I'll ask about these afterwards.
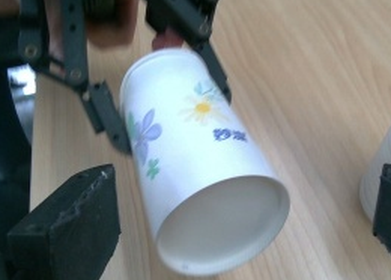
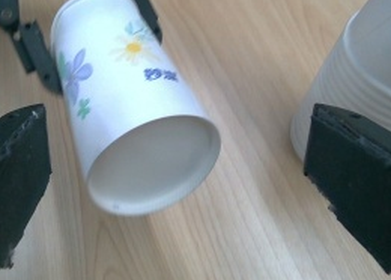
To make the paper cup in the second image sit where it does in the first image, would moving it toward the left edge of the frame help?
no
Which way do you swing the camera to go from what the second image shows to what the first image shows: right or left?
left
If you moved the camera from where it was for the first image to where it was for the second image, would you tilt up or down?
down
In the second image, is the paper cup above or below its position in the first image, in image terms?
above
